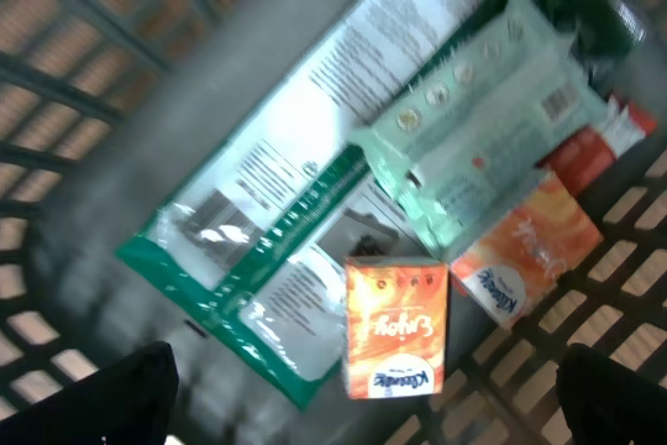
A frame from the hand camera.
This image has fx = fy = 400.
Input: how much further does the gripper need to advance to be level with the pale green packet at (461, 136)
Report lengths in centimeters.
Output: 13.8 centimeters
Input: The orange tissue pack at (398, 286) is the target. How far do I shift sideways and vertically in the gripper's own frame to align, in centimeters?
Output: right by 1.9 centimeters, down by 4.7 centimeters
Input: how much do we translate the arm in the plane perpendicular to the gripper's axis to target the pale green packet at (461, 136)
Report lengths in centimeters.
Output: right by 5.2 centimeters, up by 2.0 centimeters
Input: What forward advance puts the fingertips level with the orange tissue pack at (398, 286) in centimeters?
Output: 9.9 centimeters
